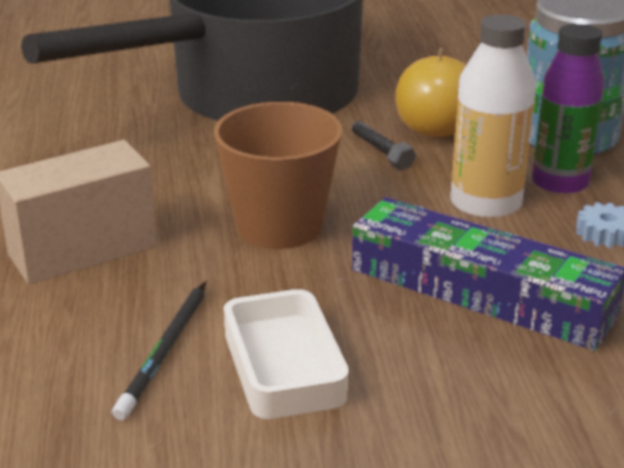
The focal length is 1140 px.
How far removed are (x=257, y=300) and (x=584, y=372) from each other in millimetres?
203

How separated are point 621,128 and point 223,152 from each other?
0.373m

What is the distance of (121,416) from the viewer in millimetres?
644

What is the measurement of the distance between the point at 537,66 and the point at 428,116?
91 mm

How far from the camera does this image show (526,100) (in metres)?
0.801

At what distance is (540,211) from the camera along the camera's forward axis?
2.784ft

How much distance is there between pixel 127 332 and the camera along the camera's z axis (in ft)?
2.359

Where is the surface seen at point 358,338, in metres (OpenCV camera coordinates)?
(0.029, 0.065, 0.715)

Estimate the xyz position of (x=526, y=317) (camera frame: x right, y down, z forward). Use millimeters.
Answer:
(134, 52, 720)

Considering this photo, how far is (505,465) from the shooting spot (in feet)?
2.030

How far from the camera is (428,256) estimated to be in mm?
739

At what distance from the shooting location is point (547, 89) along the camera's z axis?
2.762 feet

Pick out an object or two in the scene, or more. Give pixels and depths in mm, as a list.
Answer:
- pot (242, 49): 933 mm
- bottle (569, 112): 837 mm
- box (491, 272): 719 mm

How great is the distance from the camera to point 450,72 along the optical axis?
91.7cm

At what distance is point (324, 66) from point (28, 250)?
1.069 feet
